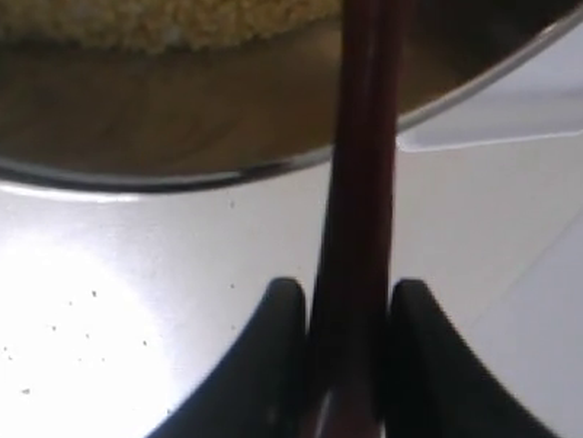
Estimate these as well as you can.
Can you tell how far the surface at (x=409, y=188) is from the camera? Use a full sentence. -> The camera is separated from the surface at (x=409, y=188) by 13.8 in.
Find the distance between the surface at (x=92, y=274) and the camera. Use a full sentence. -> From where the picture was taken, the surface at (x=92, y=274) is about 10.2 in away.
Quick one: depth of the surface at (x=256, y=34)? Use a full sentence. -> The surface at (x=256, y=34) lies at roughly 4.5 in from the camera.
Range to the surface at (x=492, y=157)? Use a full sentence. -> From the lens, the surface at (x=492, y=157) is about 14.9 in away.
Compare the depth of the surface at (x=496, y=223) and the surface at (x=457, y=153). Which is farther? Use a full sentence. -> In terms of distance to the camera, between the surface at (x=496, y=223) and the surface at (x=457, y=153) the larger belongs to the surface at (x=496, y=223).
